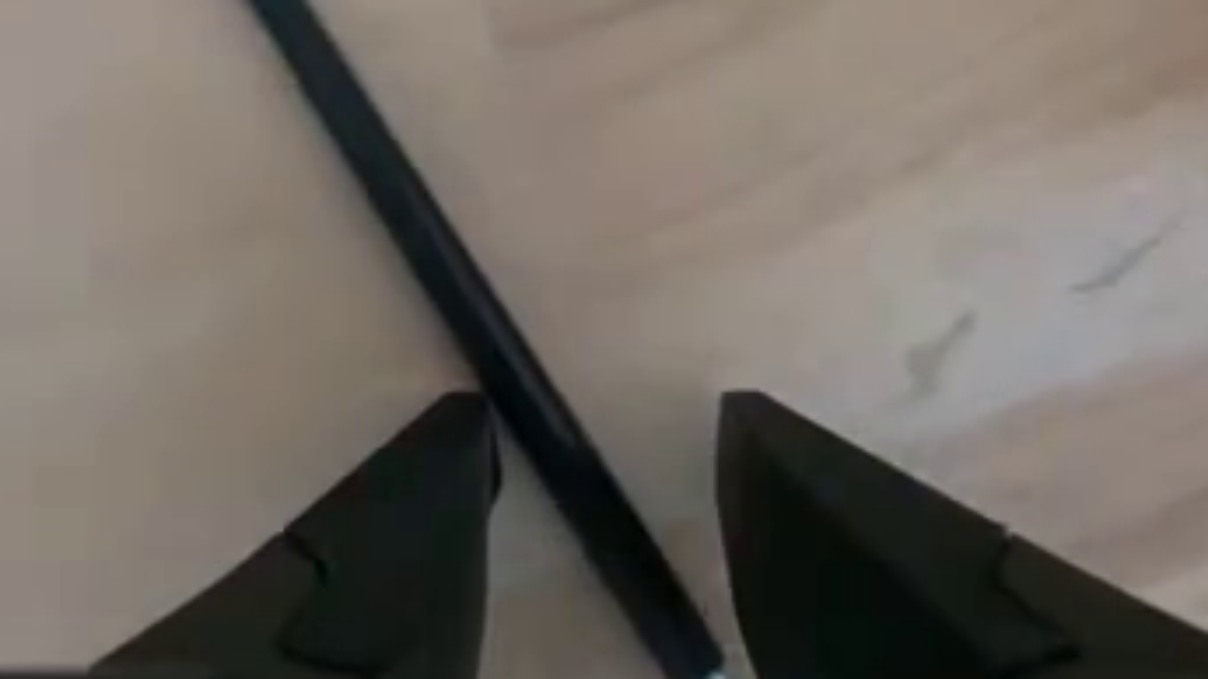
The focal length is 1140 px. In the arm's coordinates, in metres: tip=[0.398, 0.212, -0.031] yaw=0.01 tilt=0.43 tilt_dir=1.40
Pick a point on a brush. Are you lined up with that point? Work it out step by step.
Brush: at (397, 211)
Going straight down, the gripper lands at: (590, 438)
Offset right in the image ≈ -0.019 m
Offset up in the image ≈ 0.022 m
Image right, in the arm's axes = (cos(yaw), sin(yaw)) = (cos(0.01), sin(0.01)) = (1.000, 0.010)
Image up, in the arm's axes = (-sin(yaw), cos(yaw)) = (-0.010, 1.000)
Move = offset right × image right + offset up × image up = -0.019 × (1.000, 0.010) + 0.022 × (-0.010, 1.000) = (-0.019, 0.022) m
New position = tip + move = (0.398, 0.212) + (-0.019, 0.022) = (0.379, 0.234) m
Length of the move = √((-0.019)² + 0.022²) = 0.029 m
Lined up (within 0.02 m)? 0.029 ≥ 0.02, so no
